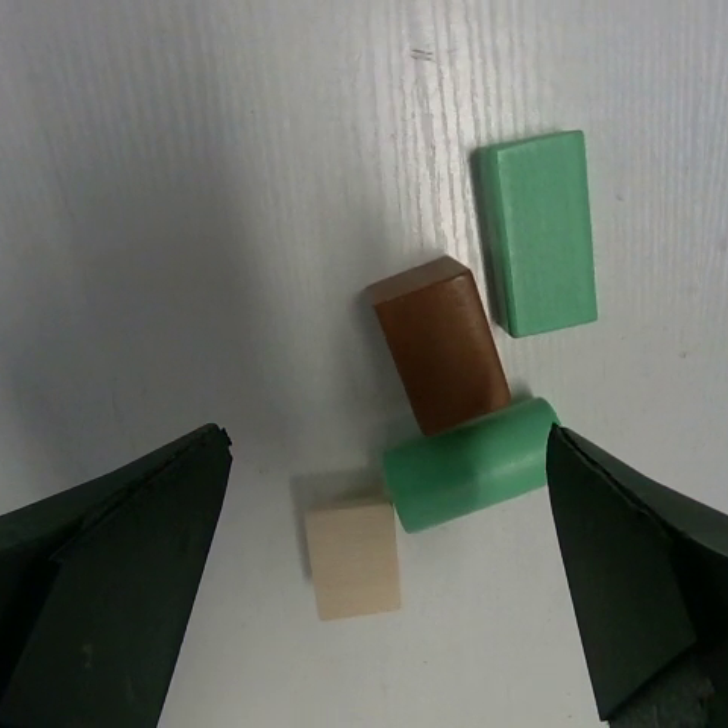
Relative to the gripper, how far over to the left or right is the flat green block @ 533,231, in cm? 4 centimeters to the right or so.
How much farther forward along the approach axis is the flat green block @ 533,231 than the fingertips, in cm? 7 centimeters from the fingertips.
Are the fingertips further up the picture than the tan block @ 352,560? Yes.
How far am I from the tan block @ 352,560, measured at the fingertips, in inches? 3 inches from the fingertips.
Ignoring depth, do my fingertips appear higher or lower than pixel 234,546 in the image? The fingertips are higher in the image.
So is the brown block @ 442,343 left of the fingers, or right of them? Right, that's it.
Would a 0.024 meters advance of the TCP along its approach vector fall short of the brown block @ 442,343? Yes
